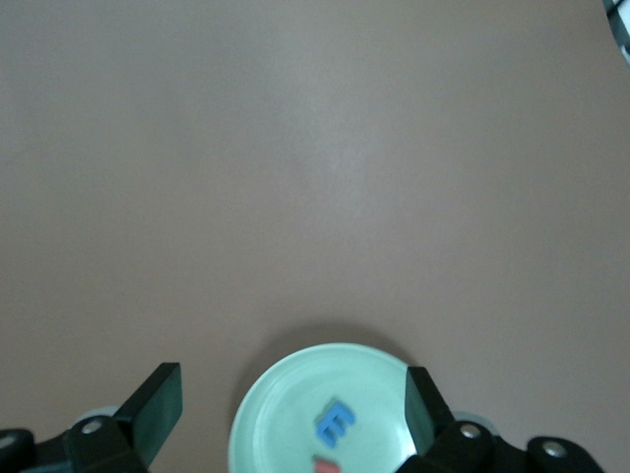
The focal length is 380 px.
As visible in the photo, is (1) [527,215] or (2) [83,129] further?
(2) [83,129]

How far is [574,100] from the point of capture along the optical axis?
1.174ft

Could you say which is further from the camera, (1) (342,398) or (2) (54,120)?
(2) (54,120)

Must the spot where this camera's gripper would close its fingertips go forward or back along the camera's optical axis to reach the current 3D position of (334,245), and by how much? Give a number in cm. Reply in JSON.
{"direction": "forward", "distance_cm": 20.6}

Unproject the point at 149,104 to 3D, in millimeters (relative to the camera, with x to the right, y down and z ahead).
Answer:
(-175, -141, 394)

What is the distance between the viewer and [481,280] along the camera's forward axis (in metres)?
0.357

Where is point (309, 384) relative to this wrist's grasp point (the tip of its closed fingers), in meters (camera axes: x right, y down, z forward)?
(0.002, 0.074, 0.196)

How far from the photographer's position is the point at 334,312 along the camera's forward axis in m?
0.367

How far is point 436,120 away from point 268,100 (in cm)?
16.7

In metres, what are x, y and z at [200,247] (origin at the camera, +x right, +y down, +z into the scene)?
(-0.118, 0.007, 0.382)

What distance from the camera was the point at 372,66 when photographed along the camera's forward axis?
37.6cm

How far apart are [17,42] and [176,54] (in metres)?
0.180

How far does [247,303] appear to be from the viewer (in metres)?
0.375

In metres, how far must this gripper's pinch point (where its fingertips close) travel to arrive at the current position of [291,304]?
0.207

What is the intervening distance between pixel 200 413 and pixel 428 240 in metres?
0.279

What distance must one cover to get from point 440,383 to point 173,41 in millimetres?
434

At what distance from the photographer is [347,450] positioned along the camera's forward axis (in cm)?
35.4

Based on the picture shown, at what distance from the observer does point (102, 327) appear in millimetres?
387

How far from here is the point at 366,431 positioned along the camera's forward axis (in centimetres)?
35.4

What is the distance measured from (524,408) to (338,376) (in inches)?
6.80

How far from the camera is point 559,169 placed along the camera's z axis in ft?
1.167

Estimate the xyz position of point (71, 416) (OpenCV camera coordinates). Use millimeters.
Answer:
(-251, 178, 385)

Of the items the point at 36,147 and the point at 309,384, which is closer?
the point at 309,384

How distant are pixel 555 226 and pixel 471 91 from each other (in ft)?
0.495

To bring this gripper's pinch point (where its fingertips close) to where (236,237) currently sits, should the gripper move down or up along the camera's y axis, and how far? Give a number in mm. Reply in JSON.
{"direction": "up", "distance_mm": 65}
